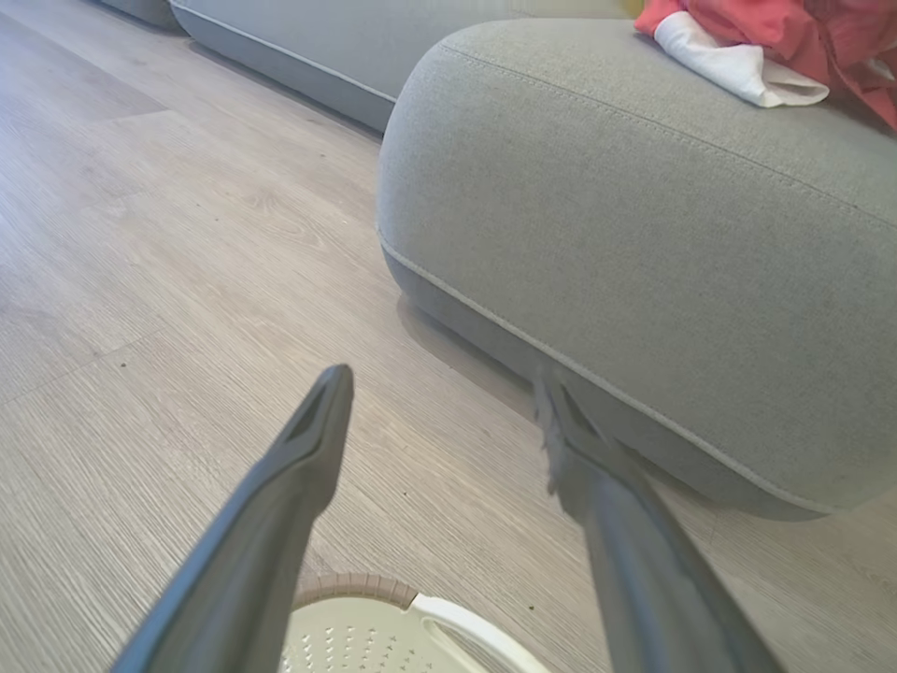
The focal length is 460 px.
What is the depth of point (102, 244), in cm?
62.9
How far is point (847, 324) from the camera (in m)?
0.311
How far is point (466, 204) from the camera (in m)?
0.448
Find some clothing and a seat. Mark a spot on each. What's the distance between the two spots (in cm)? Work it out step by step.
Clothing: at (806, 43), depth ~ 35.9 cm
Seat: at (703, 261), depth ~ 34.8 cm
Difference in the image plane ~ 20.7 cm
Depth difference = 35.9 - 34.8 = 1.1 cm
Total distance = sqrt(difference in the image plane**2 + depth difference**2) = sqrt(20.7**2 + 1.1**2) = 20.7 cm
